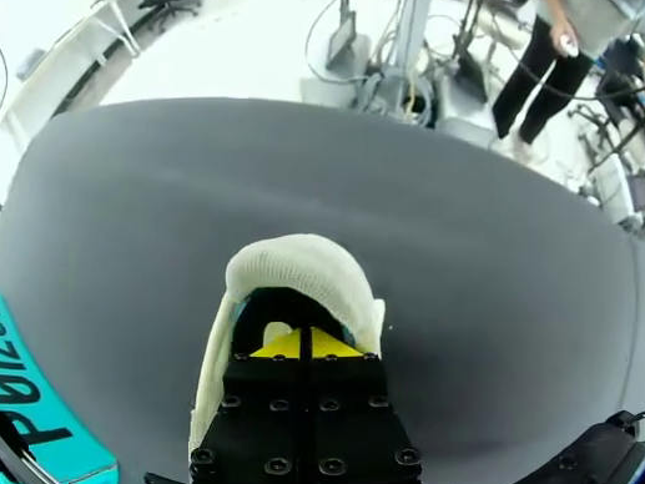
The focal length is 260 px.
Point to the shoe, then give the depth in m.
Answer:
(285, 263), 0.119 m

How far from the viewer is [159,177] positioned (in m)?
0.222

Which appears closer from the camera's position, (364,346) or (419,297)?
(364,346)

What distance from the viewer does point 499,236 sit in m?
0.193

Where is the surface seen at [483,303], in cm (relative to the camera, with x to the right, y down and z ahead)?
(12.8, 5.0, 17.8)

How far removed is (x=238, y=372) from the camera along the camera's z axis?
0.083 m

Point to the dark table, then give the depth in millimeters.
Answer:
[285, 166], 219 millimeters

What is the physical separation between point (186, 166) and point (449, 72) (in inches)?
42.47

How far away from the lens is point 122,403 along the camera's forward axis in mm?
155

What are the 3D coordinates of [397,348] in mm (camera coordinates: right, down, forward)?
(54, 76, 172)

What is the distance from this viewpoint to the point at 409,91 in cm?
85.0

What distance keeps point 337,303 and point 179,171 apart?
0.665ft

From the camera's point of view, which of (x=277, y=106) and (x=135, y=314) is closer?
(x=135, y=314)

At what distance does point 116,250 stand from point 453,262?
30.3 centimetres

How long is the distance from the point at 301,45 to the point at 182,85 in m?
0.842

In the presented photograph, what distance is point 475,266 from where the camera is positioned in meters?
0.187

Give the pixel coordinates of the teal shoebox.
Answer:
[15,378]

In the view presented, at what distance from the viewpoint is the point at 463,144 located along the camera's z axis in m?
0.223

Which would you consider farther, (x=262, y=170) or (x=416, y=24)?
(x=416, y=24)

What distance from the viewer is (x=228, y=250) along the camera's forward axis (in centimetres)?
19.7
